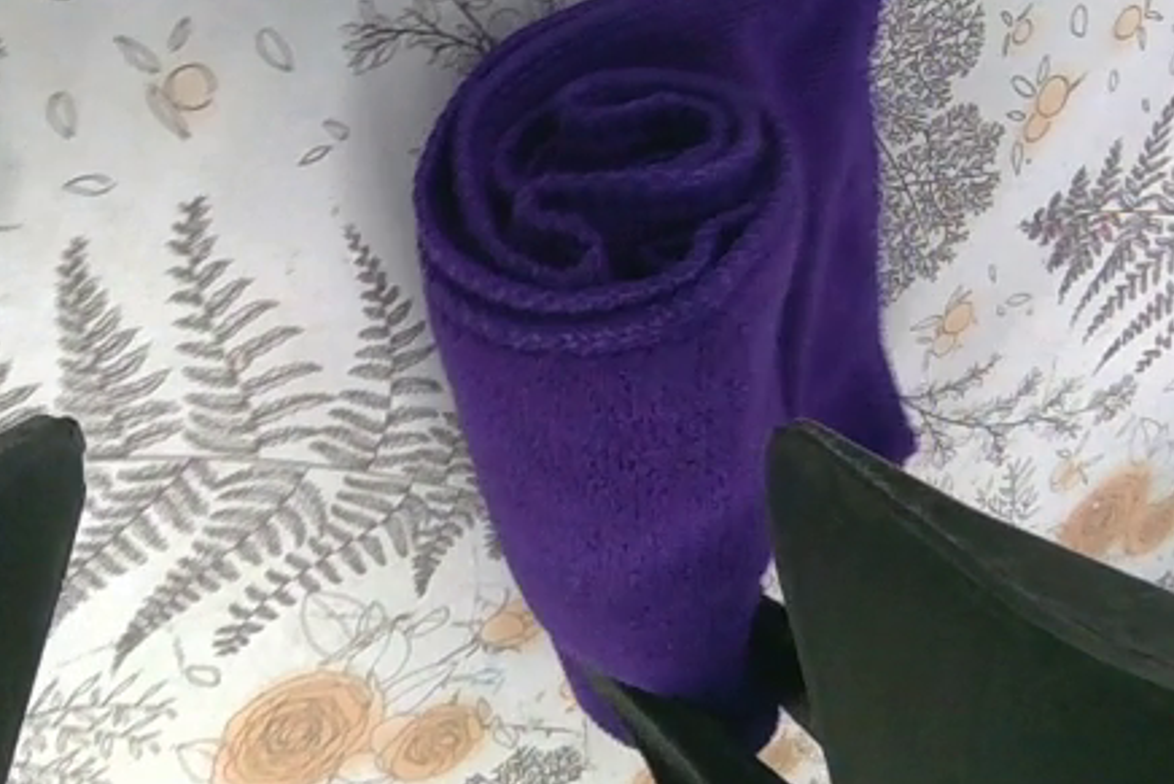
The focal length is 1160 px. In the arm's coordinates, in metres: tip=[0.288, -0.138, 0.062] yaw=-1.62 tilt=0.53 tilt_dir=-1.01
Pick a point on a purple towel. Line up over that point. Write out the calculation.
Purple towel: pixel (647, 187)
Spot straight below the gripper: (271, 231)
Offset right in the image ~ 0.050 m
Offset up in the image ~ 0.013 m
Image right, in the arm's axes = (cos(yaw), sin(yaw)) = (cos(-1.62), sin(-1.62)) = (-0.049, -0.999)
Image up, in the arm's axes = (-sin(yaw), cos(yaw)) = (0.999, -0.049)
Move = offset right * image right + offset up * image up = 0.050 * (-0.049, -0.999) + 0.013 * (0.999, -0.049) = (0.011, -0.051) m
Target = tip + move = (0.288, -0.138) + (0.011, -0.051) = (0.299, -0.189) m
Length of the move = sqrt(0.011**2 + (-0.051)**2) = 0.052 m
Lined up to begin with (within 0.02 m)? 0.052 >= 0.02, so no
